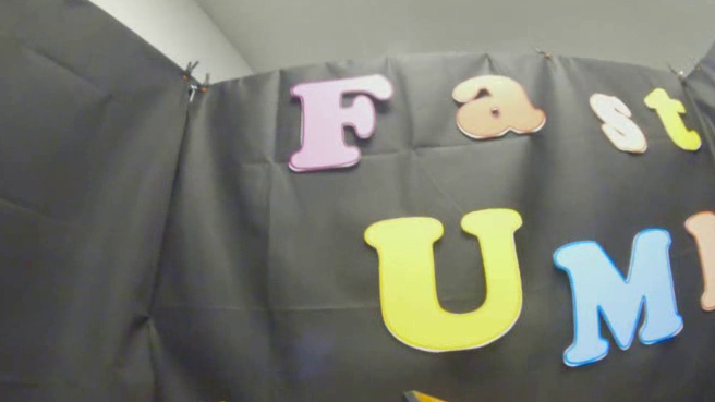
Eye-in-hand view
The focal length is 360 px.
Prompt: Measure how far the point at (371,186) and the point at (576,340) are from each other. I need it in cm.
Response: 63.5

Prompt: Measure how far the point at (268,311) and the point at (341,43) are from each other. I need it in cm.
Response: 294.8

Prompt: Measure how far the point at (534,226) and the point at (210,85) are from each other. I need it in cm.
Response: 121.8

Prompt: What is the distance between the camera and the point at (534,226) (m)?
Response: 0.736

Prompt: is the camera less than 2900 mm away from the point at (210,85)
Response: yes

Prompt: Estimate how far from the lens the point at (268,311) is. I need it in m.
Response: 0.693

